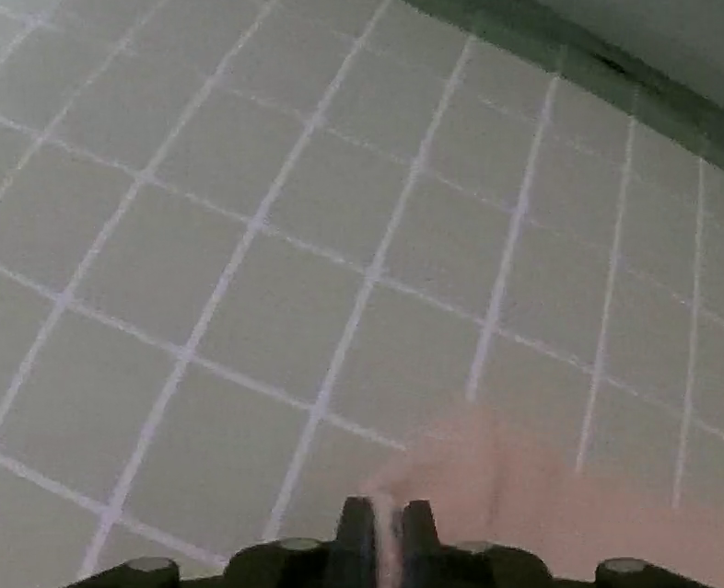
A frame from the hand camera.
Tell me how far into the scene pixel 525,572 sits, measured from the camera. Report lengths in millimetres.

Looks like 91 millimetres.

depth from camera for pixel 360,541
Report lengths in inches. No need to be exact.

Maybe 4 inches.

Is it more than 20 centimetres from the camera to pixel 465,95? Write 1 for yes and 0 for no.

1

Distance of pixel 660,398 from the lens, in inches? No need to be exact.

8 inches.

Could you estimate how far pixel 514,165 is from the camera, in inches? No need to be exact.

About 9 inches from the camera.

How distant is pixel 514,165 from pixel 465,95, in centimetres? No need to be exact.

Around 3 centimetres, point to point.

